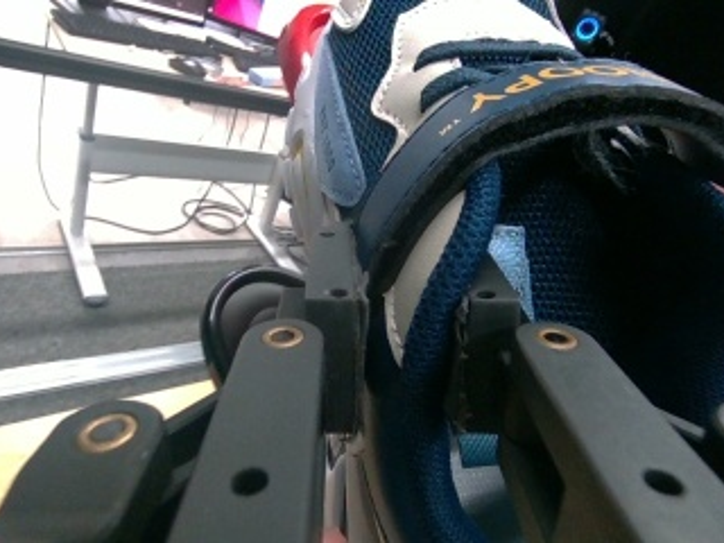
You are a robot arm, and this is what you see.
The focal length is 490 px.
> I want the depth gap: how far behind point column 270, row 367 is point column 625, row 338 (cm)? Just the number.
7.1
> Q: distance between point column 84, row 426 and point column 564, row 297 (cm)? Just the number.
12.2
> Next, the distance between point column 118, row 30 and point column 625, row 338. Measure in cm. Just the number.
150.3
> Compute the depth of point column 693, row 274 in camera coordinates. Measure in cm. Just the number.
11.3
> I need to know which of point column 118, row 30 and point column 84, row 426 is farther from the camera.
point column 118, row 30
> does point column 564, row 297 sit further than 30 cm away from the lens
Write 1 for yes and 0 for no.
0
